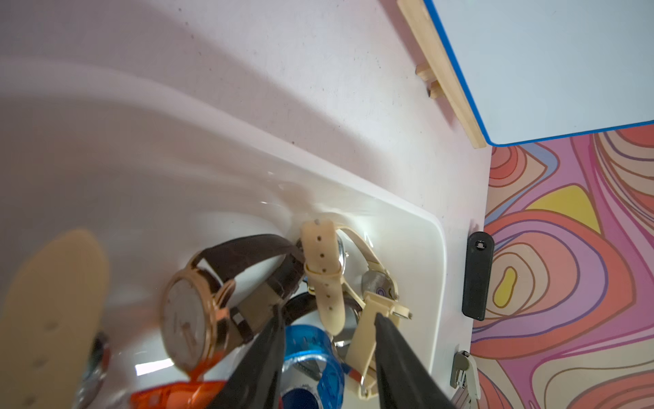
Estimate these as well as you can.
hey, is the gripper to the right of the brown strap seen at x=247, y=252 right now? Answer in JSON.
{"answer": true}
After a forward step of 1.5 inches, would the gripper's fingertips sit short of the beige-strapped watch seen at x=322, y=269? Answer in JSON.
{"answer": false}
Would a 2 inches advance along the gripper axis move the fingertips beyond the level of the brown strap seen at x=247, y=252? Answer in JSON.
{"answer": true}
